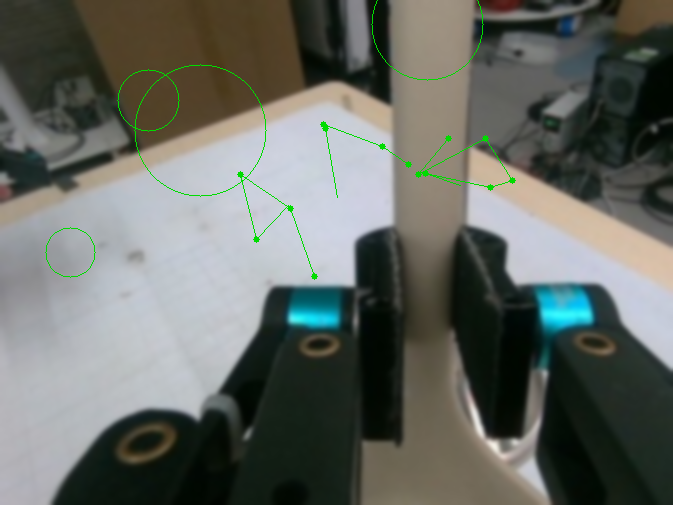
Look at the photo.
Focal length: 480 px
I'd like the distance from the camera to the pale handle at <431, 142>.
Approx. 9.5 cm
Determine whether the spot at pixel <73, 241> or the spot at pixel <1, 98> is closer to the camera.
The spot at pixel <73, 241>
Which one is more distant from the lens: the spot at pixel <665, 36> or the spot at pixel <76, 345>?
The spot at pixel <665, 36>
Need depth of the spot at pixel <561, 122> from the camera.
Approx. 157.1 cm
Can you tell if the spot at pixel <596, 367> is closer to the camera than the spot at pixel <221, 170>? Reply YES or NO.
YES
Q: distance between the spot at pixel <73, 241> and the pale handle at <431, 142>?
Approx. 54.3 cm
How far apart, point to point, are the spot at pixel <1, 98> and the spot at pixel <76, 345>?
Approx. 206.2 cm
